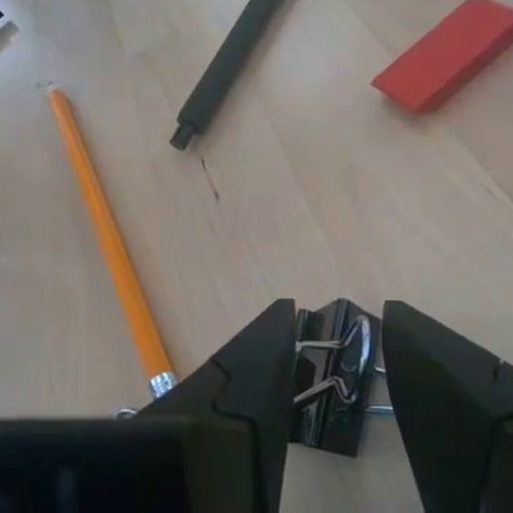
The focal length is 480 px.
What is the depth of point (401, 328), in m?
0.092
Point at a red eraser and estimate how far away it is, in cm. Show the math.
Pixel: (481, 30)
Opposite edges: (395, 101), (506, 7)
Span in the image = sqrt((506 - 395)**2 + (101 - 7)**2) = 145 px
Physical span ~ 4.6 cm
Distance from the camera = focal length * physical span / span in the image = 480 * 4.6 / 145 = 15.2 cm
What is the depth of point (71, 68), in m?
0.236
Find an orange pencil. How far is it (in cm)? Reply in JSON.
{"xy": [151, 352], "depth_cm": 13.5}
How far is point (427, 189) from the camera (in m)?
0.133
